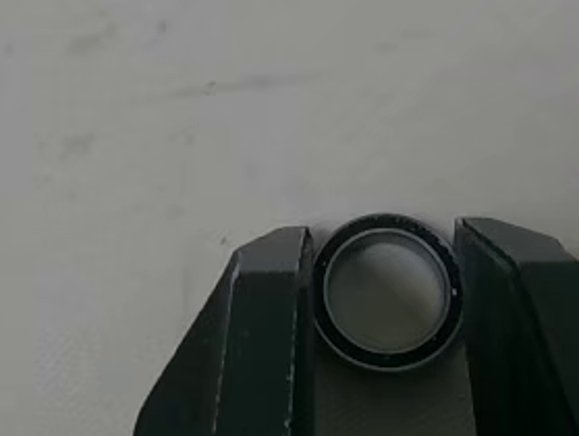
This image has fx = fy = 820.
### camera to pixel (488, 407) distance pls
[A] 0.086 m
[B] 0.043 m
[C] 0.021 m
[A]

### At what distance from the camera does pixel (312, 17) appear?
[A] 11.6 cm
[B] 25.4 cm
[A]

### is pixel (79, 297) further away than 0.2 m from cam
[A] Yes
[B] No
[B]

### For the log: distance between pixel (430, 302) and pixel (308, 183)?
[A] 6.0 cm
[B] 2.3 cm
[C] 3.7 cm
[B]

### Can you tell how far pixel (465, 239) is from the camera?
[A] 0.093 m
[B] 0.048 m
[A]

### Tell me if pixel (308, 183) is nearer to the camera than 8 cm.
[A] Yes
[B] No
[B]

